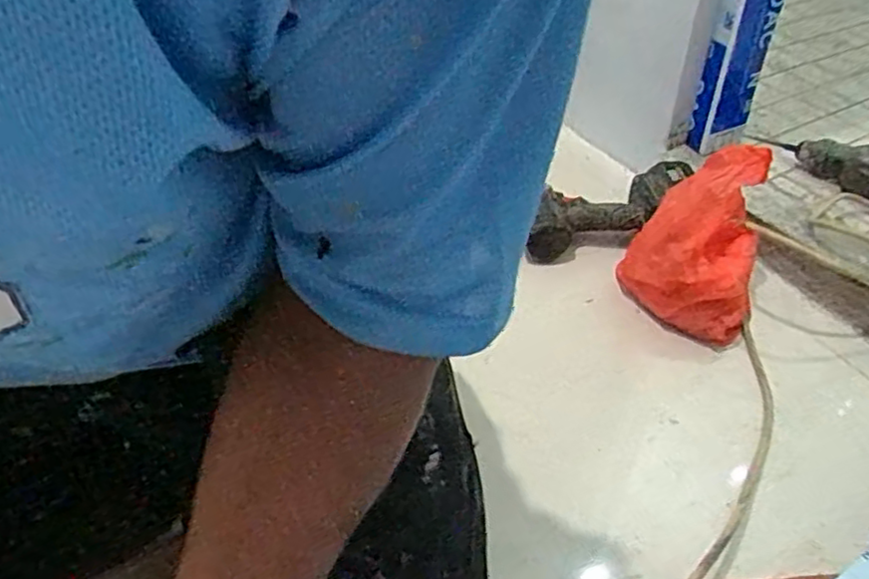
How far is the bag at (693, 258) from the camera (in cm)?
80.1
